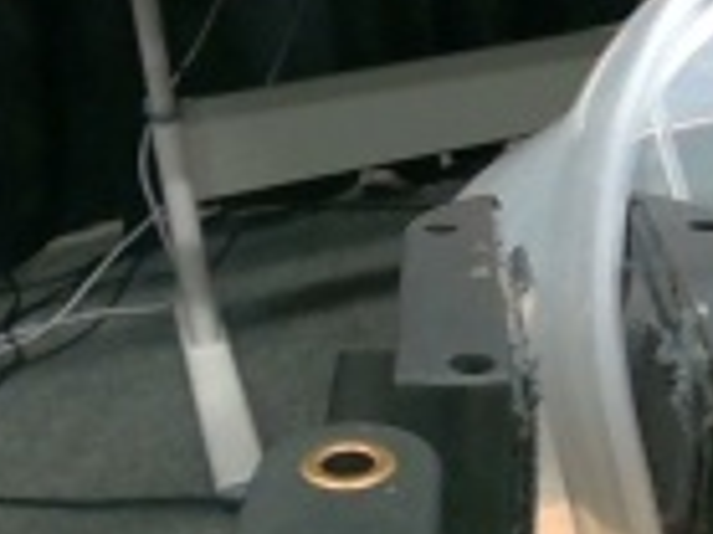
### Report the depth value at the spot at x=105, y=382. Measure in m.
approximately 1.71 m

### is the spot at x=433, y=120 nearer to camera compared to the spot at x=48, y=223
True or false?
true

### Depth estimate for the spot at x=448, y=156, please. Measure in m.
approximately 2.22 m

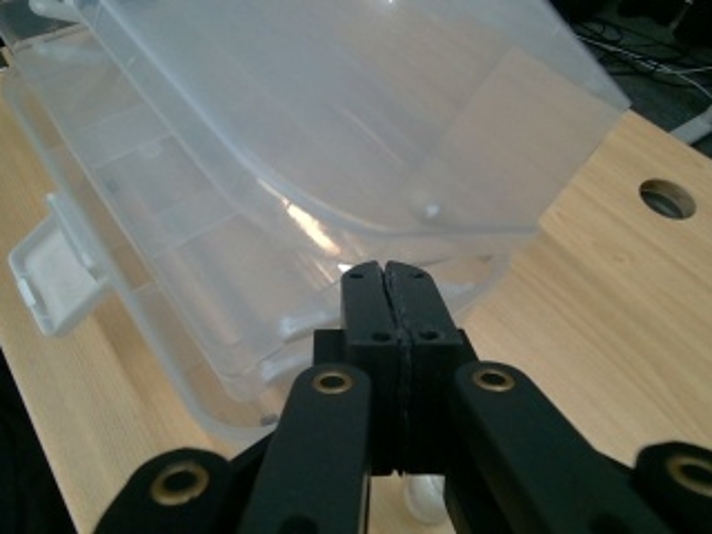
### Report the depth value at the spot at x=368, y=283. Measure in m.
approximately 0.11 m

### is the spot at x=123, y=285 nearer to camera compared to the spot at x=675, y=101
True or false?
true

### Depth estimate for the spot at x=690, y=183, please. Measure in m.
approximately 0.46 m

